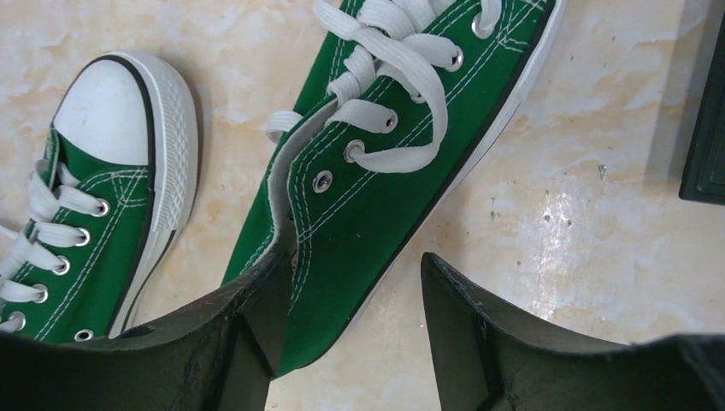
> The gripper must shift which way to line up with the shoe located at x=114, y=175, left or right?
left
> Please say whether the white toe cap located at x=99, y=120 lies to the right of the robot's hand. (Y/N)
N
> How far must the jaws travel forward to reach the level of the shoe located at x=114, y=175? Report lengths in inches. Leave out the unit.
2.1
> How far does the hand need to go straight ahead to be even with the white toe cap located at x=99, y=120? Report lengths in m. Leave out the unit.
0.075
